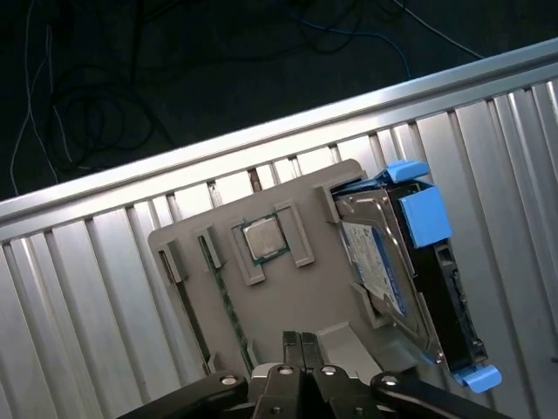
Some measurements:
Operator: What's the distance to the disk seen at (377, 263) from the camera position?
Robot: 226mm
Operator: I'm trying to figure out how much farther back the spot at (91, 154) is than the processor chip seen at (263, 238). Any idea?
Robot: 801mm
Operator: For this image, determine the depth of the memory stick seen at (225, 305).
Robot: 293mm
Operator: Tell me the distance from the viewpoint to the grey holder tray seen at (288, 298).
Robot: 317mm
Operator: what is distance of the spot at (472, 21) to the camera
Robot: 1130mm
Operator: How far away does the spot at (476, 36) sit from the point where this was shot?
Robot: 1133mm
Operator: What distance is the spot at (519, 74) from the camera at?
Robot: 326mm
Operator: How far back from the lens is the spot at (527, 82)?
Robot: 325mm
